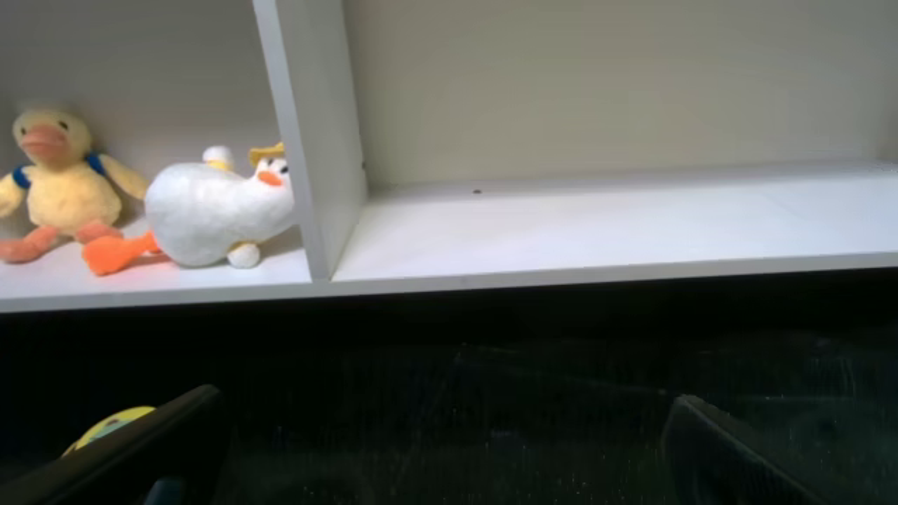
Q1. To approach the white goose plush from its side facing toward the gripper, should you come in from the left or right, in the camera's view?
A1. right

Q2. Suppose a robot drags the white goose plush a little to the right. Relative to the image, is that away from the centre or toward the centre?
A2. toward the centre

